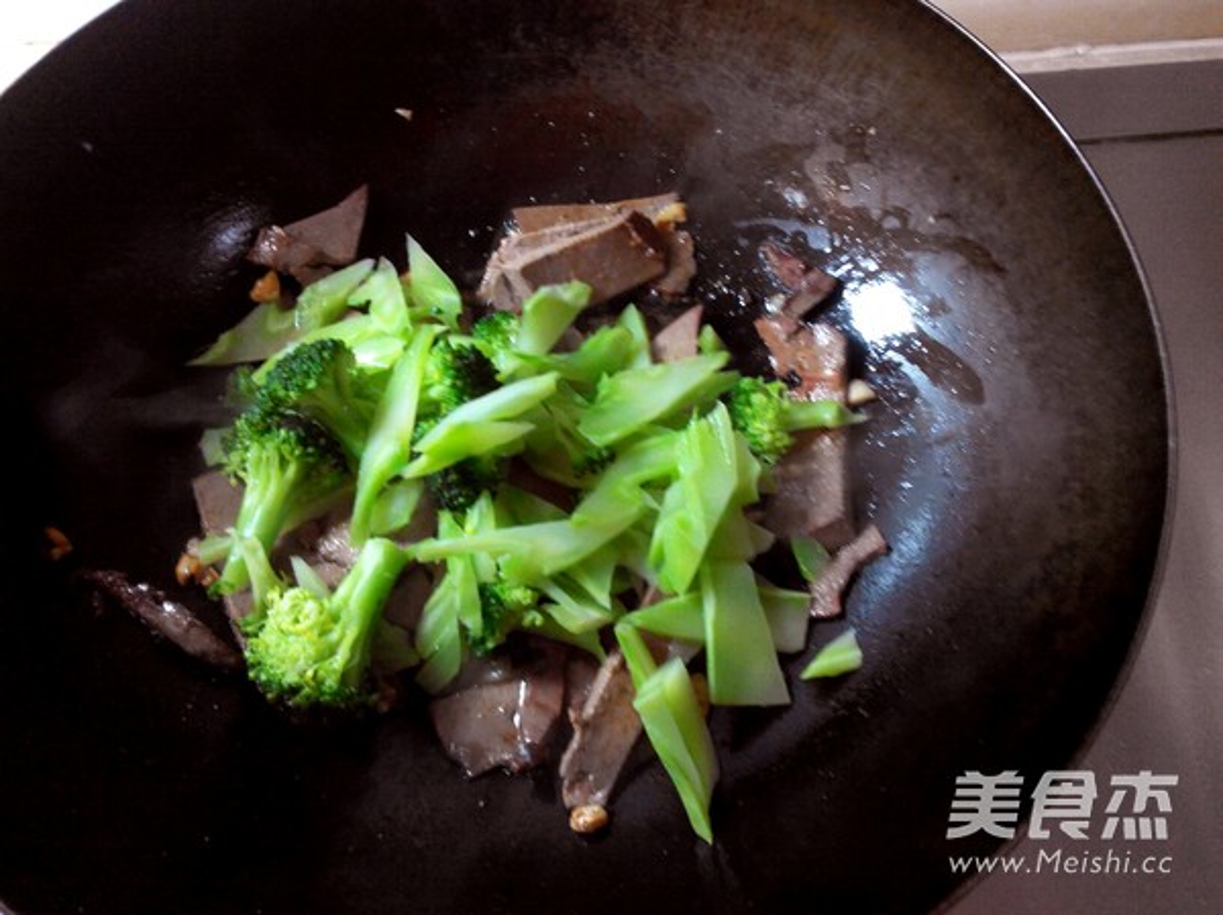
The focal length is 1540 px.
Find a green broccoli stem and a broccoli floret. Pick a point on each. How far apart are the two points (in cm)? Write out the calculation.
Green broccoli stem: pixel (390, 431), depth: about 36.7 cm
Broccoli floret: pixel (276, 479), depth: about 36.6 cm
Gap across the image: about 2.9 cm
Depth gap = 36.7 - 36.6 = 0.1 cm
Straight-line distance = sqrt(gap across the image^2 + depth gap^2) = sqrt(2.9^2 + 0.1^2) = 2.9 cm
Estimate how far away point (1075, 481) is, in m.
0.353
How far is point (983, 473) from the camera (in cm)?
36.7
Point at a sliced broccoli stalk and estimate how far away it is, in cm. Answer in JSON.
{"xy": [553, 534], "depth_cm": 35.5}
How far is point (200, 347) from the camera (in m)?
0.393
